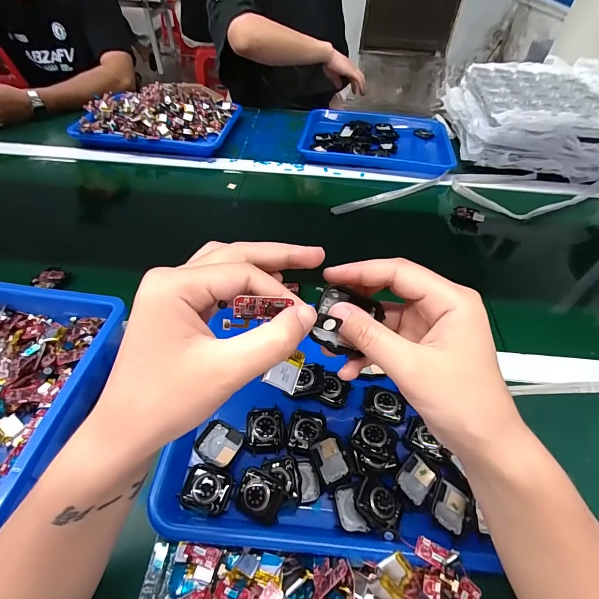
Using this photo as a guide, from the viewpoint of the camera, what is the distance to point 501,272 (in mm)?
1733

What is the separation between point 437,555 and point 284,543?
0.390 ft

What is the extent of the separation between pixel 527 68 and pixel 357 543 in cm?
102.8

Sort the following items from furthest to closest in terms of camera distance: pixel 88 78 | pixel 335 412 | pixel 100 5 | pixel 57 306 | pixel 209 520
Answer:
1. pixel 100 5
2. pixel 88 78
3. pixel 57 306
4. pixel 335 412
5. pixel 209 520

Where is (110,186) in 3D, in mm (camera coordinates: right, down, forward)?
(-765, -459, 1400)

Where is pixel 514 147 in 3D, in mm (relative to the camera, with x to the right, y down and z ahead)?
(416, -294, 669)

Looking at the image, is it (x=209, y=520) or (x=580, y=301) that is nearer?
(x=209, y=520)

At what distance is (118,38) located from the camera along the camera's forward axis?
42.73 inches

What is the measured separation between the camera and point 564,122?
0.625 metres

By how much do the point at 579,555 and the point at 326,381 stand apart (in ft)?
0.741

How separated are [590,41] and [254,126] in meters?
1.396

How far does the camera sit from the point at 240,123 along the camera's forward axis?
863 mm

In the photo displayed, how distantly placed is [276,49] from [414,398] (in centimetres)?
91.0

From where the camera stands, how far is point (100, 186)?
1.393m

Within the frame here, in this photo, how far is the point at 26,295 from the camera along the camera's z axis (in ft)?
1.391

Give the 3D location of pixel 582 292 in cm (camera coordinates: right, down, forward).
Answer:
(69.4, -1.7, 84.8)

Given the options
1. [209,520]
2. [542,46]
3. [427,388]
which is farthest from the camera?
[542,46]

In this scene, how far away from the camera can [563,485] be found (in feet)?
0.613

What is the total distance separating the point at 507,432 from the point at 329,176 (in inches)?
24.70

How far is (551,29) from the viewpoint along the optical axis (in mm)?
1868

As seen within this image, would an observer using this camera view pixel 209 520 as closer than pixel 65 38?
Yes

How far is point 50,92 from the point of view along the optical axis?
0.848 m
